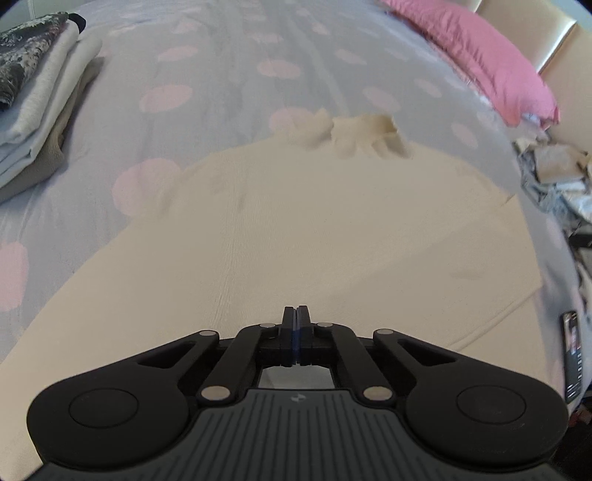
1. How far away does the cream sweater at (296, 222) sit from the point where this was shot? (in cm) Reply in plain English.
The camera sees the cream sweater at (296, 222) at a depth of 23.8 centimeters.
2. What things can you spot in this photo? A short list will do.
A cream top, a spotted bed sheet, a pink pillow, a stack of folded cloth, a dark handheld device with buttons and a black gripper.
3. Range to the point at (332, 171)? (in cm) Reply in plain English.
Seen from the camera, the point at (332, 171) lies at a depth of 27.6 centimeters.
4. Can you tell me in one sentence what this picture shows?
A black gripper is held over a cream long-sleeved top spread out on a bed with a grey, pink-spotted sheet.
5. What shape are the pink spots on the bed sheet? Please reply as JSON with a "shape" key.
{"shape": "round"}
